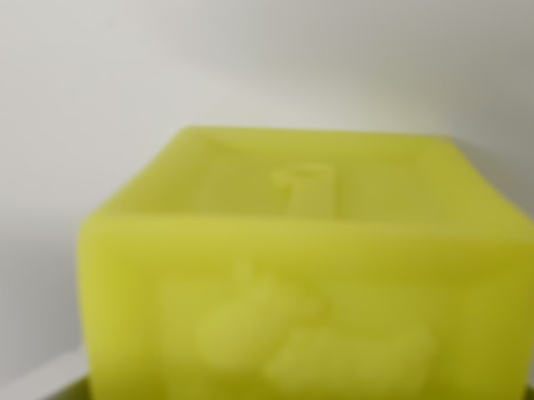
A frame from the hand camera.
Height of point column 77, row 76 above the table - 0.0 centimeters
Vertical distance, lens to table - 11.1 centimeters
